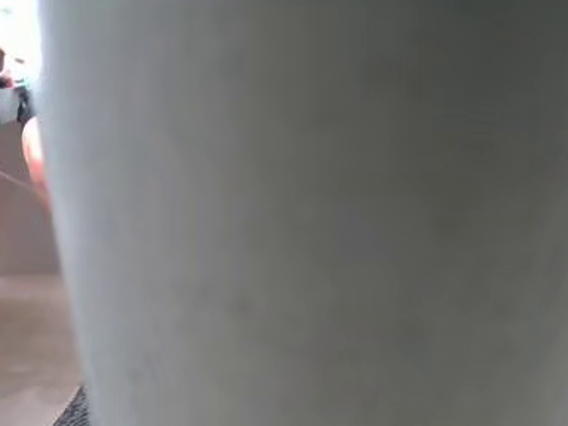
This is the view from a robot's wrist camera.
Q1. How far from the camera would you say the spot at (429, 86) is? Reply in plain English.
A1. Roughly 5.1 cm from the viewpoint.

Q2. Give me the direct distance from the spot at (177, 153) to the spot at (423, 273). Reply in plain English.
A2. ~2.5 cm

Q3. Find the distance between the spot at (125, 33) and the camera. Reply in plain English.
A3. Its depth is about 5.4 cm.

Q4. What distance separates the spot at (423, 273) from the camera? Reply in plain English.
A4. That's 5.4 cm.

